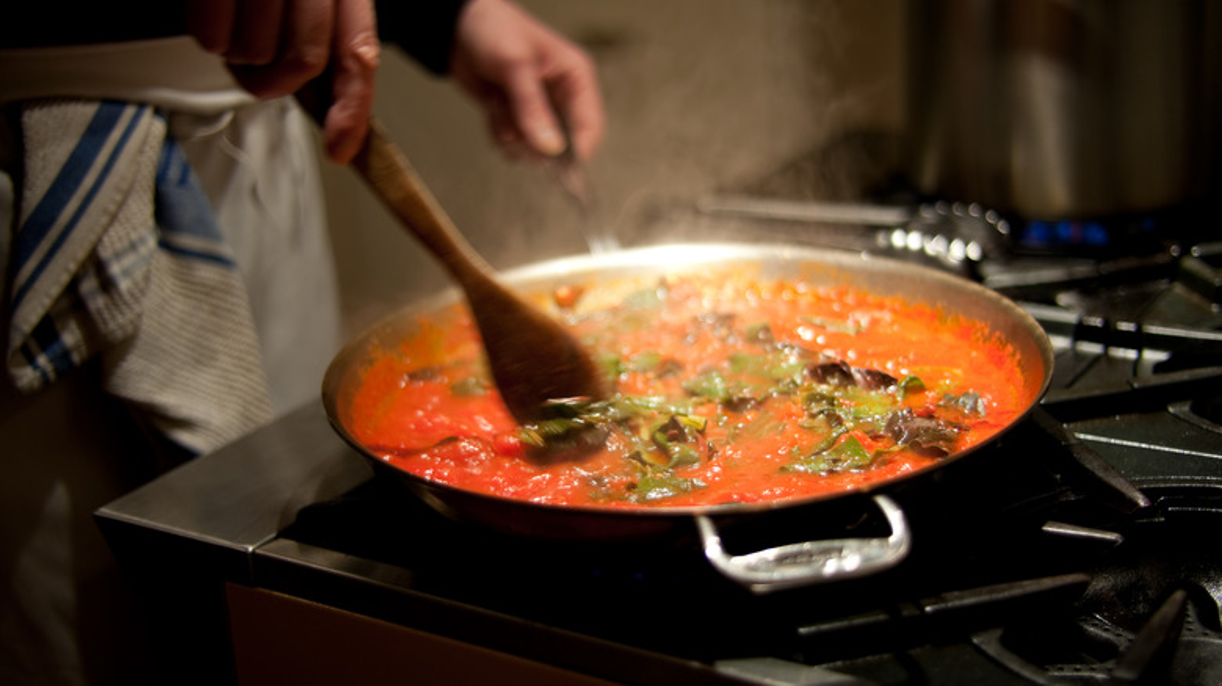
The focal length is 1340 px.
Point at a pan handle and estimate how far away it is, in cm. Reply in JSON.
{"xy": [810, 555], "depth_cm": 48.7}
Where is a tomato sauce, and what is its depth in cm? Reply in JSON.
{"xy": [701, 400], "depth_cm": 69.0}
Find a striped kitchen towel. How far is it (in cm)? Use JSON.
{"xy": [130, 276], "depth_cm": 72.6}
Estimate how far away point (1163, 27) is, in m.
0.817
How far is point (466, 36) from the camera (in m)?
0.836
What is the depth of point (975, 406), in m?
0.650
